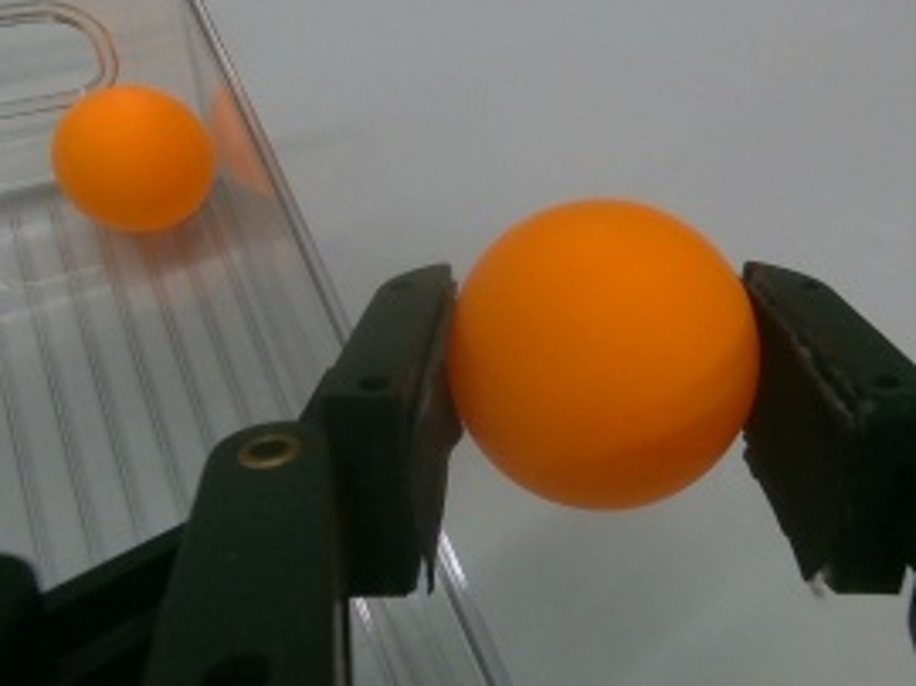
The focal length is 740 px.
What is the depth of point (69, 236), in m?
0.212
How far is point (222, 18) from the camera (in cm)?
26.9
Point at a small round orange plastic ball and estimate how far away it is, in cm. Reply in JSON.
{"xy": [602, 348], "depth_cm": 7.9}
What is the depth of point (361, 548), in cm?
7.5
